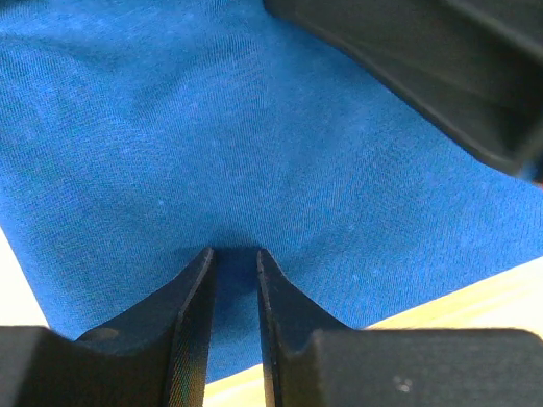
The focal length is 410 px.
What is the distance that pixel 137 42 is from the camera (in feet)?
0.374

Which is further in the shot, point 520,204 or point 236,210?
point 520,204

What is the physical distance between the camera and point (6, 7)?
0.339ft

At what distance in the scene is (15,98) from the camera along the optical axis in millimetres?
109

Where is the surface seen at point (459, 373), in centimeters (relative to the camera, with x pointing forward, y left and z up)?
(3.1, -1.4, -1.3)

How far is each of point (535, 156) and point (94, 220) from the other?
115mm

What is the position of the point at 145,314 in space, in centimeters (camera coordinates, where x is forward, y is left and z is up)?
(8.3, 2.6, -2.3)

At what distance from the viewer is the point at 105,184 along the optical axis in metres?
0.122

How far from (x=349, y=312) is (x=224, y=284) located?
0.171 ft

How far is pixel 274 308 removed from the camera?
0.089m

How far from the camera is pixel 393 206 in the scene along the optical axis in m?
0.153

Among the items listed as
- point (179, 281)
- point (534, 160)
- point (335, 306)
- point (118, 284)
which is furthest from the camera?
point (335, 306)

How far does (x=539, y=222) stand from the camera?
0.171 m

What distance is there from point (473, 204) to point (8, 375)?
0.164 metres

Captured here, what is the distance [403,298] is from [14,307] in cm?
14.7

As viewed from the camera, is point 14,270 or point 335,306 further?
point 335,306

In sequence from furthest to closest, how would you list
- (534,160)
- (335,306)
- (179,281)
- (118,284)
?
(335,306), (118,284), (179,281), (534,160)

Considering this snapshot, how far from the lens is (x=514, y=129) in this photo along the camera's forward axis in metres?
0.083

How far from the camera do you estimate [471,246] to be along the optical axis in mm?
167

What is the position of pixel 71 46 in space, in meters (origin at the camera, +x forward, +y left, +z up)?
(0.111, 0.056, 0.044)

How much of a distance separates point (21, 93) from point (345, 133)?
10.0cm

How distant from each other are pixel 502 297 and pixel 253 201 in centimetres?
14.0
